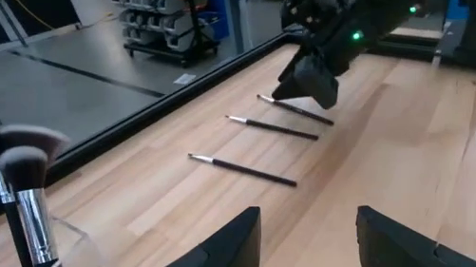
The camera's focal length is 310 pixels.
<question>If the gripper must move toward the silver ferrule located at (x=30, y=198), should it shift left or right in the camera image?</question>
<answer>left</answer>
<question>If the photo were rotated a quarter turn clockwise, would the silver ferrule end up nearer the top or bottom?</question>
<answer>top</answer>
